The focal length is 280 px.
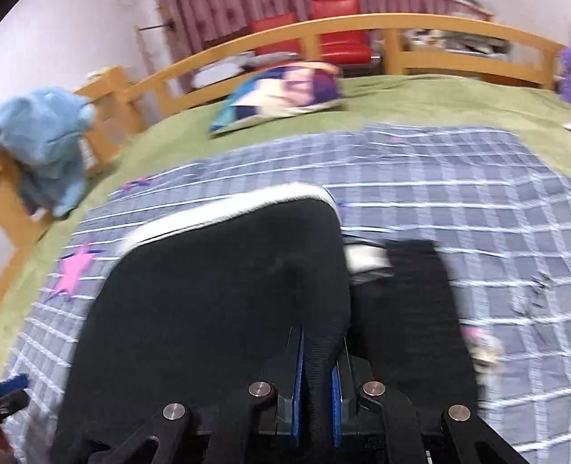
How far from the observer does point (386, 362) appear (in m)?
0.131

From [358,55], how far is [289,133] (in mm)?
1315

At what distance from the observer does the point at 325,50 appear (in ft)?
5.209

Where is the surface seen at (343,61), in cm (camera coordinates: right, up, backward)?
(32.8, 108.9, -149.0)

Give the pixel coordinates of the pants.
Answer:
(221, 300)

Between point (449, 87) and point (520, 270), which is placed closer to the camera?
point (520, 270)

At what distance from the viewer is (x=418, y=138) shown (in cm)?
43.5

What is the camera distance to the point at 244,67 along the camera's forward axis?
174.9 cm

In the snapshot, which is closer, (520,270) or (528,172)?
(520,270)

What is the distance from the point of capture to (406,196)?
1.036 feet

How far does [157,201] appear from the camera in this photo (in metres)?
0.487

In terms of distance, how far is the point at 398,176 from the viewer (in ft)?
1.137

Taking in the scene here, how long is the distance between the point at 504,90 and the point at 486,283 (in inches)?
34.85

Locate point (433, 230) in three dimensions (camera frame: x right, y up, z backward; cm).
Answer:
(15.9, 0.5, -26.9)

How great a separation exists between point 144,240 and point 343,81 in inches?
33.82

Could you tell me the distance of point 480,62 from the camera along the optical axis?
2.301 ft

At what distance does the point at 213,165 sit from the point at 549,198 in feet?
1.899
